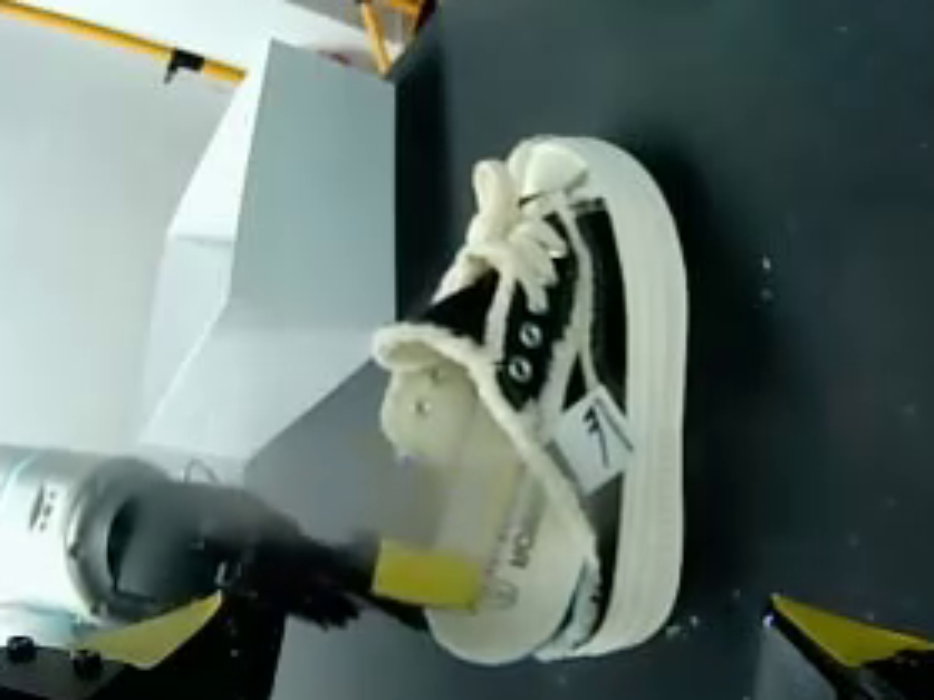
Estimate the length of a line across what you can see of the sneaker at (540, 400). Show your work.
Real size ~ 13.9 cm
Edge pixels: (383, 400), (681, 400)
Size in the image = 681 - 383 = 298 px
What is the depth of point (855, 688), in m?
0.073
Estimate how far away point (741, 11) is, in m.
0.326
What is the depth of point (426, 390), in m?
0.330
